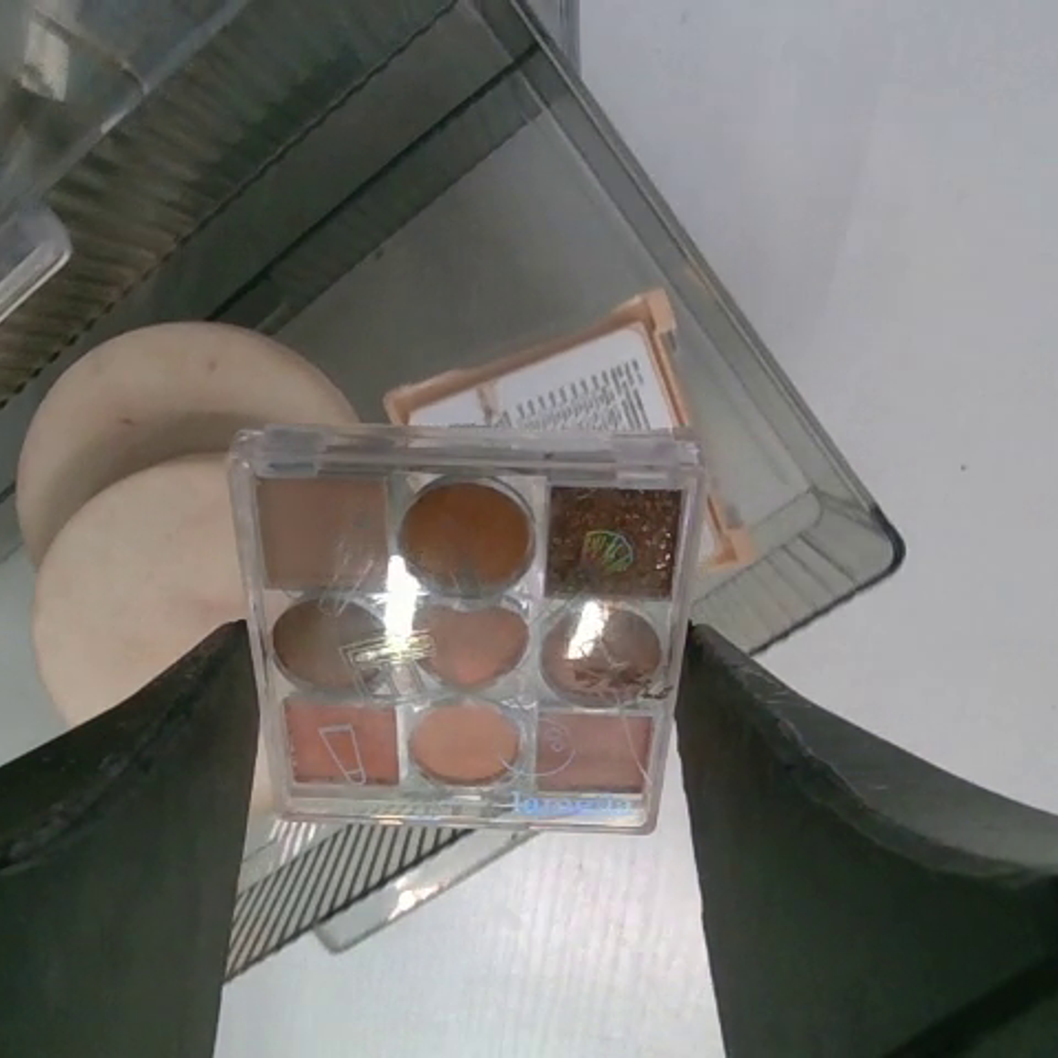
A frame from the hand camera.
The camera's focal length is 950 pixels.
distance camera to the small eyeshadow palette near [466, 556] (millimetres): 129
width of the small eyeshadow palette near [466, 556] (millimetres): 61
